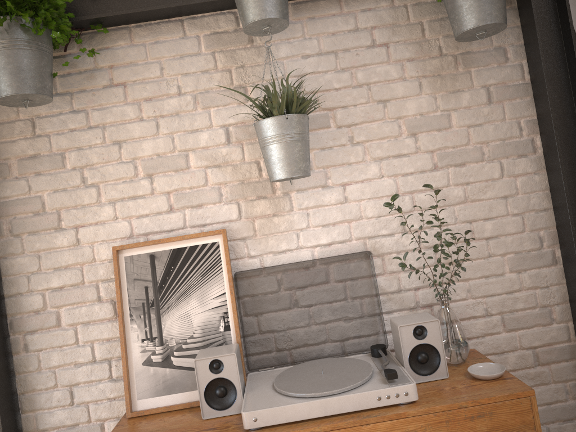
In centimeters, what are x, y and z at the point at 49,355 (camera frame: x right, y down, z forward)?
(-87, 59, 182)

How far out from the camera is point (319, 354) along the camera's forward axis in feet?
5.91

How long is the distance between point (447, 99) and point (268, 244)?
0.87 m

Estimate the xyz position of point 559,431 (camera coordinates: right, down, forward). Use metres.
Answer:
(1.01, 0.88, 1.85)

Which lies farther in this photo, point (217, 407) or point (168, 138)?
point (168, 138)

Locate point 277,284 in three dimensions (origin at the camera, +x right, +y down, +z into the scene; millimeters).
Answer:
(-40, 329, 1831)

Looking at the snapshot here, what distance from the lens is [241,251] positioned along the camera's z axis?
1.85 metres

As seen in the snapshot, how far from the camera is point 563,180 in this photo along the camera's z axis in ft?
5.87

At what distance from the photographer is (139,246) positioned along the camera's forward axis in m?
1.79

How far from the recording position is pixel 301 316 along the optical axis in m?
1.82

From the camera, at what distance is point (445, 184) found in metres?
1.87

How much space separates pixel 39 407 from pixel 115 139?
1.01 meters

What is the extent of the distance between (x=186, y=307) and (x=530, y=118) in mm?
1457

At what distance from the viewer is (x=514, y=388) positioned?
143 cm

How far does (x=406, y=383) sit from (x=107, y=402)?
3.57 ft

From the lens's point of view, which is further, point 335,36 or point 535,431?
point 335,36

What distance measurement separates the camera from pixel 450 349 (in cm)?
166

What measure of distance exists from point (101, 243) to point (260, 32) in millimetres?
957

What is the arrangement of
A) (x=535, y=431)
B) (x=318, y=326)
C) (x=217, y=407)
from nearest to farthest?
(x=535, y=431) → (x=217, y=407) → (x=318, y=326)

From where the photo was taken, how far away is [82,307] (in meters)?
1.83

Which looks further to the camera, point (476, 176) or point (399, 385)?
point (476, 176)

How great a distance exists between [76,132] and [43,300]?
628 mm

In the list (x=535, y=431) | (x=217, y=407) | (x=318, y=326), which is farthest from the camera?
(x=318, y=326)
